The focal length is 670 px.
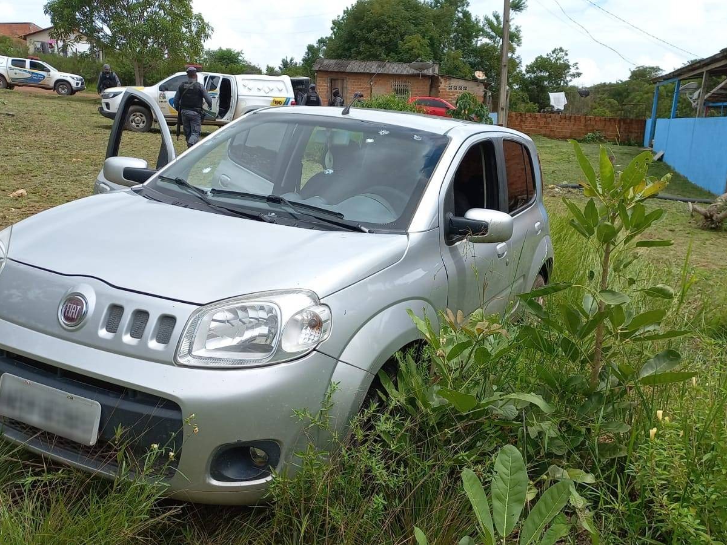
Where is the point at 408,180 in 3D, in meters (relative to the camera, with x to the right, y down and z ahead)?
(0.22, -0.44, 3.26)

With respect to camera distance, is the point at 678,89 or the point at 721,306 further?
the point at 678,89

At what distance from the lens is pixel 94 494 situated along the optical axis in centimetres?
214

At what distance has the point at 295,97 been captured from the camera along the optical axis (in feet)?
64.9

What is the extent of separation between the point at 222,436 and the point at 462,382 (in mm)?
914

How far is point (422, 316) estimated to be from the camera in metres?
2.78

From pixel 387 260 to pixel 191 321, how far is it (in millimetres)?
827

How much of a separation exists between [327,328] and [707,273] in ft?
21.3

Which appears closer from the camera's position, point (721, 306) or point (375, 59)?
point (721, 306)

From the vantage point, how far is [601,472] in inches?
99.3

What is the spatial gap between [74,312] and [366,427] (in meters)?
1.09

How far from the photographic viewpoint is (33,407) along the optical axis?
2303 millimetres

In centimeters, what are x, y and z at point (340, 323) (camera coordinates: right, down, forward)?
(-8, 18, 235)

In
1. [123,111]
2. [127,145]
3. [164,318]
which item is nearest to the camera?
[164,318]

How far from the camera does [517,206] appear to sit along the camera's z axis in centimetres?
410

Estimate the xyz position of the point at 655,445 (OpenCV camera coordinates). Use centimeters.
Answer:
(102, 61, 230)

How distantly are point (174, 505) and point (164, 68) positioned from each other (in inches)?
1407

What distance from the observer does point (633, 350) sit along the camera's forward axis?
9.98 feet

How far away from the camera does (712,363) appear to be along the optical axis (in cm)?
328

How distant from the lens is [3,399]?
2.37 metres

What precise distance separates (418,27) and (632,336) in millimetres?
58502

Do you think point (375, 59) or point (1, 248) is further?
point (375, 59)

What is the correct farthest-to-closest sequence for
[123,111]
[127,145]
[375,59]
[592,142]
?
[375,59], [592,142], [127,145], [123,111]
